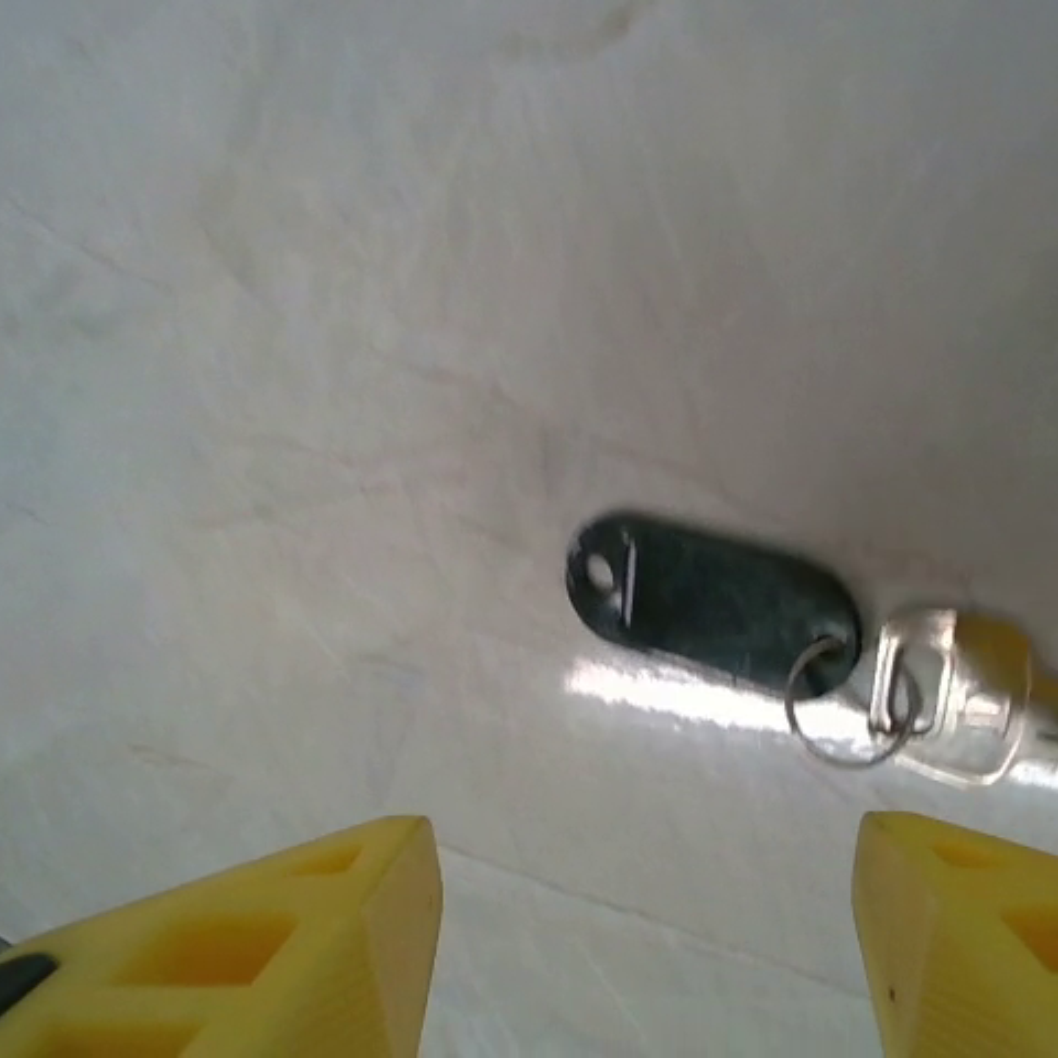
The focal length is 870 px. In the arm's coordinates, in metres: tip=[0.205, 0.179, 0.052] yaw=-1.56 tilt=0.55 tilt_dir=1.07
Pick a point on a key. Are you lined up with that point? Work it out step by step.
Key: at (959, 702)
Going straight down, the gripper lands at: (777, 712)
Offset right in the picture ≈ 0.026 m
Offset up in the picture ≈ 0.007 m
Picture right, in the arm's axes = (cos(yaw), sin(yaw)) = (cos(-1.56), sin(-1.56)) = (0.011, -1.000)
Picture up, in the arm's axes = (-sin(yaw), cos(yaw)) = (1.000, 0.011)
Move = offset right * picture right + offset up * picture up = 0.026 * (0.011, -1.000) + 0.007 * (1.000, 0.011) = (0.007, -0.026) m
New position = tip + move = (0.205, 0.179) + (0.007, -0.026) = (0.212, 0.153) m
Distance to move = sqrt(0.007^2 + (-0.026)^2) = 0.027 m
Lined up (within 0.02 m)? 0.027 >= 0.02, so no
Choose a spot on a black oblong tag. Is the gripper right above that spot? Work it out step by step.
Black oblong tag: at (706, 598)
Going straight down, the gripper lands at: (777, 712)
Offset right in the picture ≈ -0.011 m
Offset up in the picture ≈ 0.017 m
Picture right, in the arm's axes = (cos(yaw), sin(yaw)) = (cos(-1.56), sin(-1.56)) = (0.011, -1.000)
Picture up, in the arm's axes = (-sin(yaw), cos(yaw)) = (1.000, 0.011)
Move = offset right * picture right + offset up * picture up = -0.011 * (0.011, -1.000) + 0.017 * (1.000, 0.011) = (0.017, 0.011) m
New position = tip + move = (0.205, 0.179) + (0.017, 0.011) = (0.222, 0.190) m
Distance to move = sqrt(0.017^2 + 0.011^2) = 0.02025 m
Lined up (within 0.02 m)? 0.02025 >= 0.02, so no
